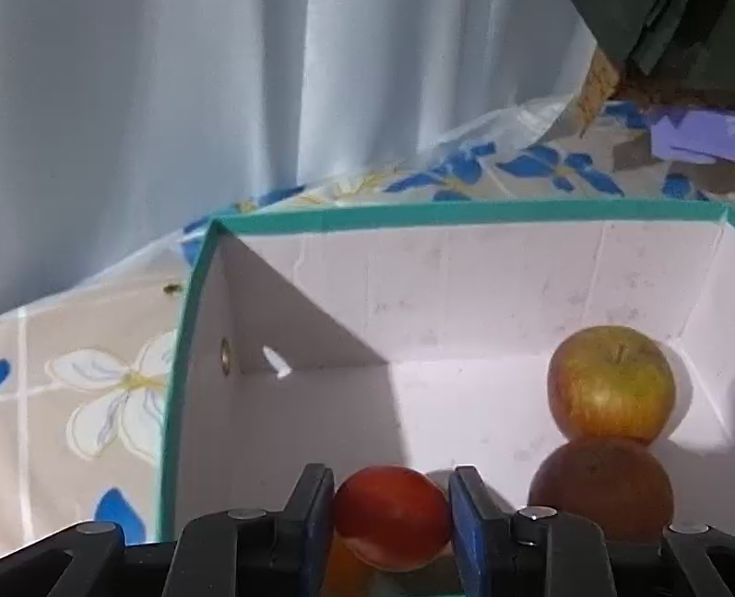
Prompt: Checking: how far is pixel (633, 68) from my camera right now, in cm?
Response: It's about 45.9 centimetres away.

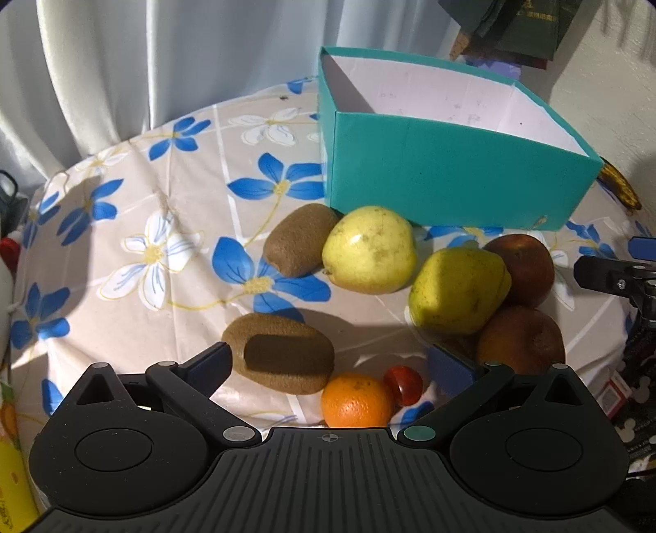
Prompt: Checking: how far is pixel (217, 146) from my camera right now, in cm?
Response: It's about 34.3 centimetres away.

